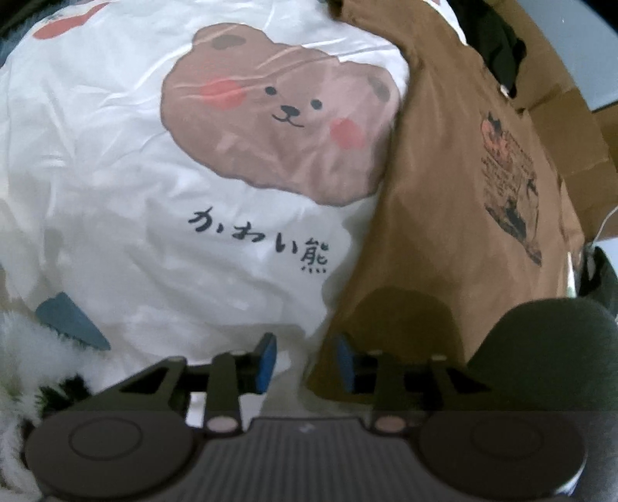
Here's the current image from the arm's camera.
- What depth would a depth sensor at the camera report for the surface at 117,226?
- Seen from the camera, the surface at 117,226 lies at a depth of 17 cm.
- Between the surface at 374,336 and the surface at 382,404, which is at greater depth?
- Of the surface at 374,336 and the surface at 382,404, the one sitting further away is the surface at 374,336.
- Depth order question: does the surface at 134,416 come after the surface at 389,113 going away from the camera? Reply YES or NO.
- NO
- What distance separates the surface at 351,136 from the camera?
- In this image, the depth of the surface at 351,136 is roughly 26 cm.
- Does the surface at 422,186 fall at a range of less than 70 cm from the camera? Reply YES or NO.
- YES
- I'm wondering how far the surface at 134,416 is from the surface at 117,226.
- The segment joining the surface at 117,226 and the surface at 134,416 has a length of 16 cm.
